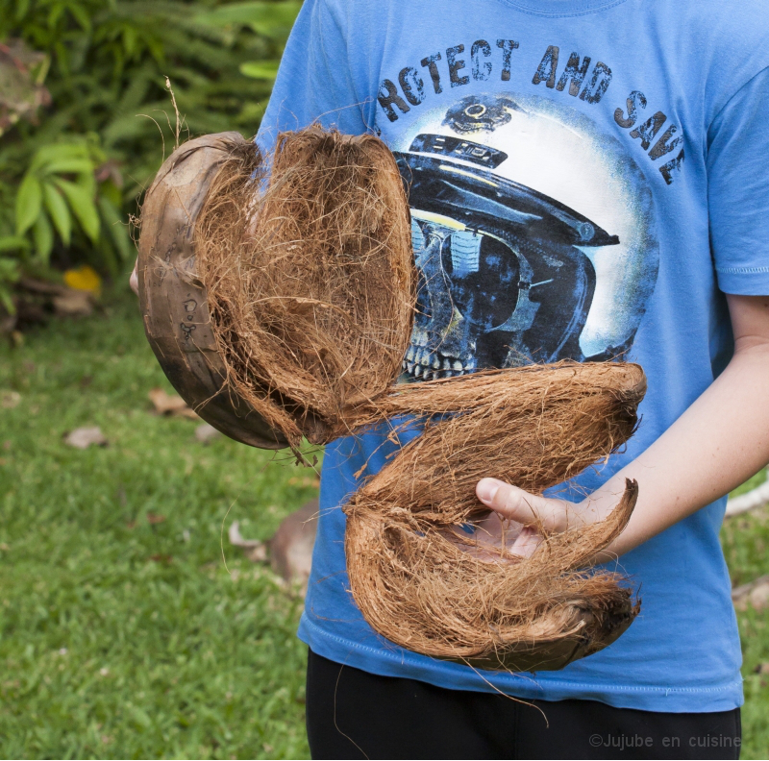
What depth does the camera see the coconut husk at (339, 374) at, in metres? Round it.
It's about 0.90 metres away.
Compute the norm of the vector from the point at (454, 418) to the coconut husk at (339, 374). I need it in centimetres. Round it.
Straight line: 9 centimetres.
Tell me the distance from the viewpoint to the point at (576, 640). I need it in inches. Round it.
Estimated at 33 inches.
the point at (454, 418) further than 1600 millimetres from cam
No.
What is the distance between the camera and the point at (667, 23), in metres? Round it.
Somewhere near 0.90 metres.
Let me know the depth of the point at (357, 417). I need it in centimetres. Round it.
Roughly 90 centimetres from the viewpoint.
